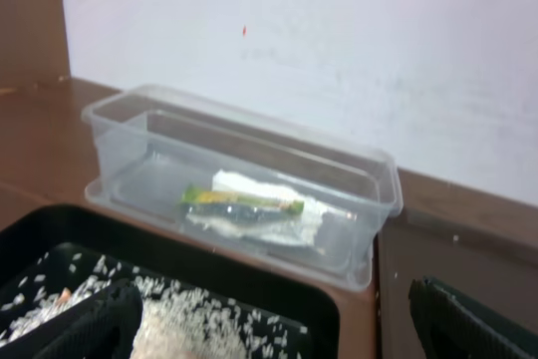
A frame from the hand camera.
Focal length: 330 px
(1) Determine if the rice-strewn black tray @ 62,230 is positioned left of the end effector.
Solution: yes
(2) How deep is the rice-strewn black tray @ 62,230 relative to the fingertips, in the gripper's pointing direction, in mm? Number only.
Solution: 175
